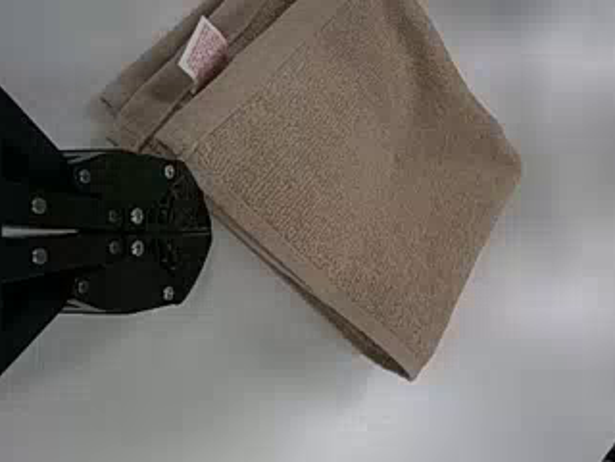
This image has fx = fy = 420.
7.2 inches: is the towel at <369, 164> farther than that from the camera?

Yes.

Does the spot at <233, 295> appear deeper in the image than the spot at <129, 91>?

Yes.

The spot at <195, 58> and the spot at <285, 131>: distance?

2.2 inches.

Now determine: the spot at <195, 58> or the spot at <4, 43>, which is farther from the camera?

The spot at <195, 58>.

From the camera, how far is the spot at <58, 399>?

7.3 inches.

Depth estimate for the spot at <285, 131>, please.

8.9 inches.

